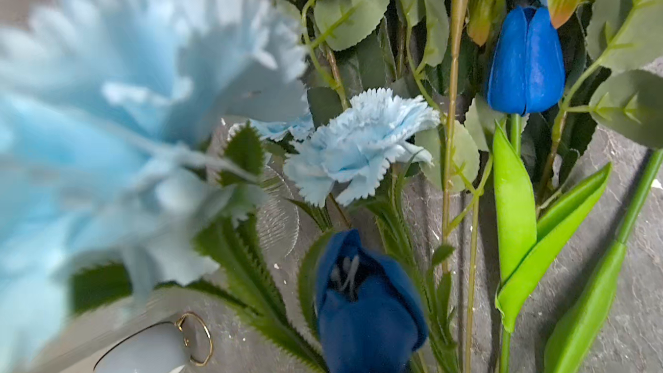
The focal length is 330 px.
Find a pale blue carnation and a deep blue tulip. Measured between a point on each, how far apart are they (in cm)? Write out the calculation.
Pale blue carnation: pixel (349, 153), depth ≈ 13.6 cm
Deep blue tulip: pixel (528, 74), depth ≈ 13.9 cm
Gap in the image plane ≈ 8.2 cm
Depth gap = 13.9 − 13.6 = 0.3 cm
Total distance = √(gap in the image plane² + depth gap²) = √(8.2² + 0.3²) = 8.2 cm
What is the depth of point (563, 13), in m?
0.13
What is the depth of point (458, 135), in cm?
16.3
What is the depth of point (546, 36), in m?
0.14
